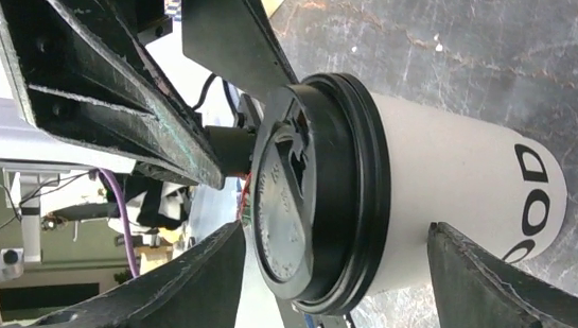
Prompt: what is distance of the point at column 522, row 88 to the camera
(Unit: cm)
Response: 21.2

Prompt: Depth estimate for the point at column 382, row 107, please. (Unit: cm)
Response: 15.1

Prompt: What depth does the camera see the point at column 273, row 44 at in cm?
Response: 21.7

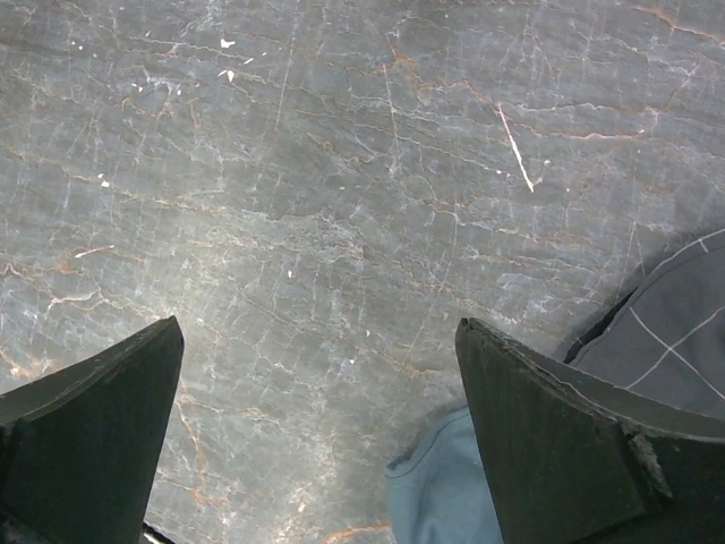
Prompt: what is distance of the point at column 615, row 224 to the camera
(Unit: cm)
Response: 36.5

Prompt: Depth estimate for the point at column 659, row 431, please. (Unit: cm)
Response: 6.9

Prompt: What depth does the camera see the point at column 70, row 312 at in cm?
Response: 36.7

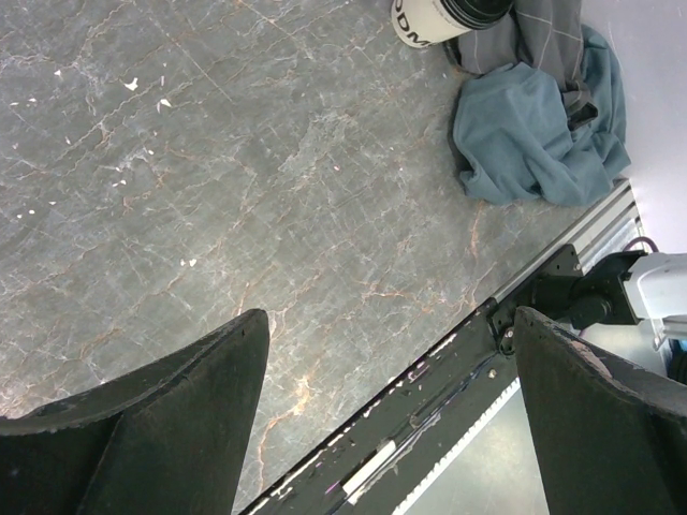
Prompt: what is distance of the point at column 199, row 304 to the camera
(Unit: cm)
Response: 39.8

Prompt: Depth estimate for the point at column 23, row 90, please. (Unit: cm)
Response: 34.4

Prompt: What depth does the camera see the point at column 26, row 355 at in cm?
Response: 34.3

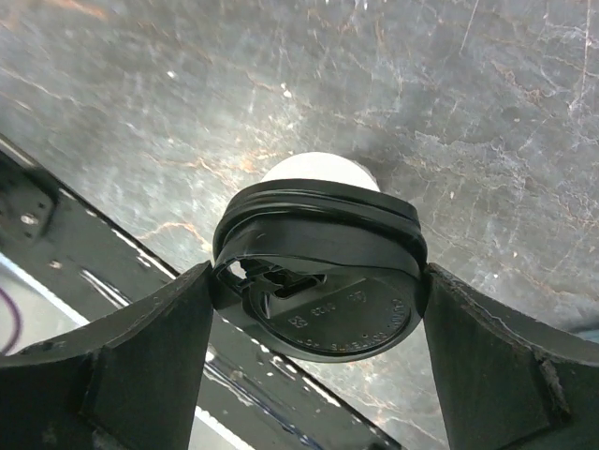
Prompt: what is distance of the point at column 567, row 153 to the camera
(Unit: cm)
Response: 30.0

Prompt: Depth estimate for the point at column 391, row 218, please. (Unit: cm)
Response: 12.5

Prompt: What depth does the camera see the point at column 357, row 188 at in cm?
Response: 12.6

